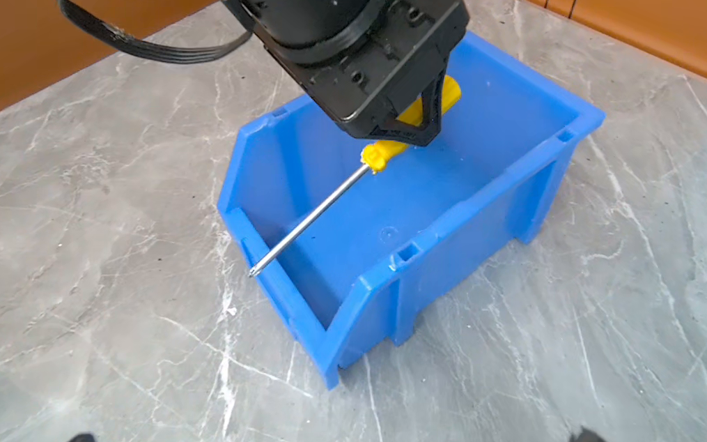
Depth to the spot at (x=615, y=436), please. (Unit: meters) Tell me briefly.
It's about 0.316 m away.
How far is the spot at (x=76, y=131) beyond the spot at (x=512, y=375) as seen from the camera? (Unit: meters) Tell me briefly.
It's 0.166 m farther away.
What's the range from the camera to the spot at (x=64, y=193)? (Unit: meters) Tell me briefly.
The camera is 0.455 m from the spot at (x=64, y=193).
